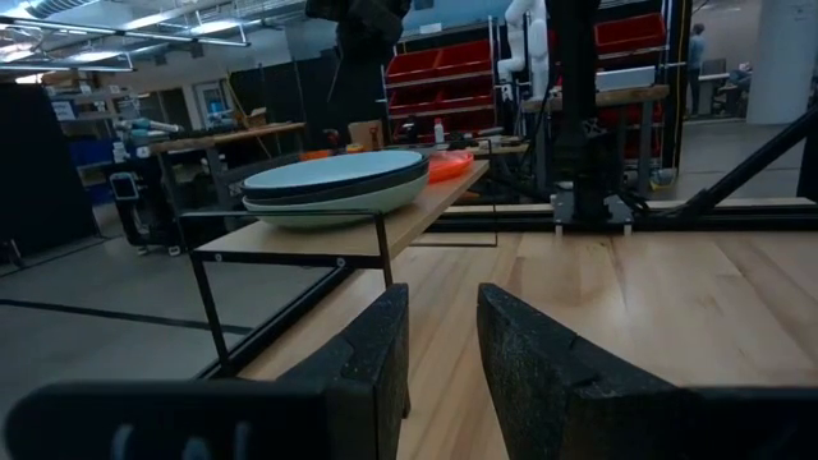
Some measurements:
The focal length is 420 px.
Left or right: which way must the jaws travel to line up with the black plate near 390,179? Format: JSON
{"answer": "left"}
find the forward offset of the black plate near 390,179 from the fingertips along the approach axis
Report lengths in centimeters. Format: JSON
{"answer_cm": 26.4}
